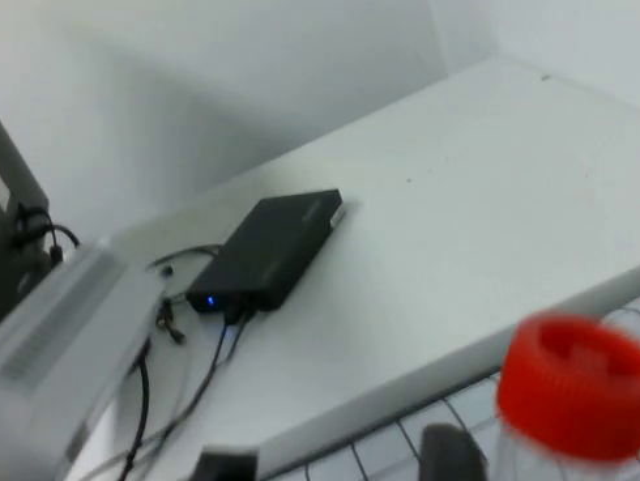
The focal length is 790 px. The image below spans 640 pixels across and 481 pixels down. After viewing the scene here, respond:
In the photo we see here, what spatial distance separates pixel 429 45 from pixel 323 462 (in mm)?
902

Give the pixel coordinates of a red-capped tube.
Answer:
(576,395)

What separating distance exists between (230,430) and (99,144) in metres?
0.722

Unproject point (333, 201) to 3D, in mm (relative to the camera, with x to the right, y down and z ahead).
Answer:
(17, -47, 955)

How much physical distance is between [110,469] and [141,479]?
3.7cm

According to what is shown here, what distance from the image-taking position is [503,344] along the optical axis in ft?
2.209

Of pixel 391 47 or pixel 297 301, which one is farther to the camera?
pixel 391 47

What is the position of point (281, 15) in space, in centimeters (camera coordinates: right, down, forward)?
(-6.1, -35.4, 125.1)

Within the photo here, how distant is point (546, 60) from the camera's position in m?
1.043

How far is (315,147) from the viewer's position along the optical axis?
118.3 cm

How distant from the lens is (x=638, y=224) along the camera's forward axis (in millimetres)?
719

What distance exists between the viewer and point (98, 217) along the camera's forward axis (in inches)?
52.06

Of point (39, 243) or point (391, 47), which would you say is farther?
point (391, 47)

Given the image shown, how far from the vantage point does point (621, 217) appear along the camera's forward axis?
0.737m

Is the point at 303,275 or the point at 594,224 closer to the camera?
the point at 594,224

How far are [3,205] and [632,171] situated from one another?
65.7 centimetres

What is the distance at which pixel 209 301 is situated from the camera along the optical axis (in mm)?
869

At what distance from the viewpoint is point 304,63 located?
1297 millimetres
